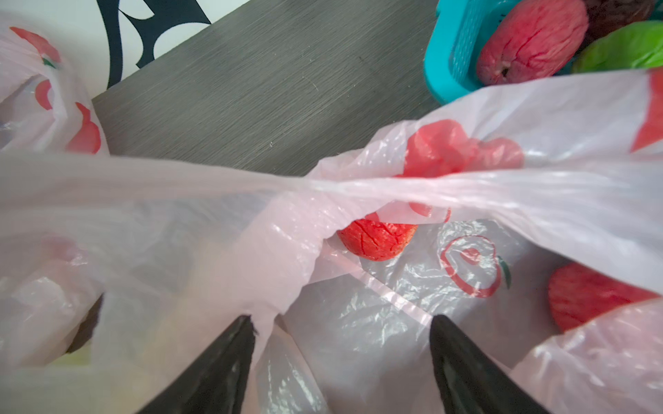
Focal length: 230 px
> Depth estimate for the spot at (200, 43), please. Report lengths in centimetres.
32.0 cm
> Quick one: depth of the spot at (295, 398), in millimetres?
178 mm
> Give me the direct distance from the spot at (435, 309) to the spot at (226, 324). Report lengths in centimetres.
15.2 cm
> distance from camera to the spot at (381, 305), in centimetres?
18.9 cm
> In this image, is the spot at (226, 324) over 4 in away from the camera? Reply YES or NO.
YES
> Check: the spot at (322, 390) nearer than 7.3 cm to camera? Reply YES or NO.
NO
